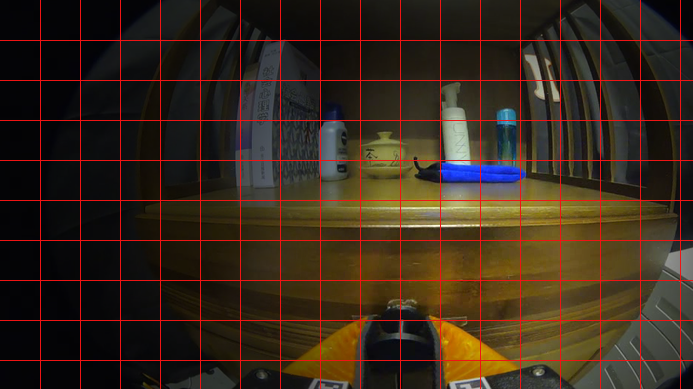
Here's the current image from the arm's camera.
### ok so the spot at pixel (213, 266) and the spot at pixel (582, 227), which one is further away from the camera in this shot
spot at pixel (213, 266)

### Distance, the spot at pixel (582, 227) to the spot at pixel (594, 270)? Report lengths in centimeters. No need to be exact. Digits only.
4

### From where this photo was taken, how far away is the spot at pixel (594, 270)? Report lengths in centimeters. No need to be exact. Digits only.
9

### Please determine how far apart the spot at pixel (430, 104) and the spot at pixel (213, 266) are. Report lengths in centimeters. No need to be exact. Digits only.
47

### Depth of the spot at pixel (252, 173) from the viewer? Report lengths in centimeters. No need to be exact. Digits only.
34

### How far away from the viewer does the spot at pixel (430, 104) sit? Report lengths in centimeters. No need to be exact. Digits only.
44

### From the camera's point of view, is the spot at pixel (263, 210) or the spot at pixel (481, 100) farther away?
spot at pixel (481, 100)

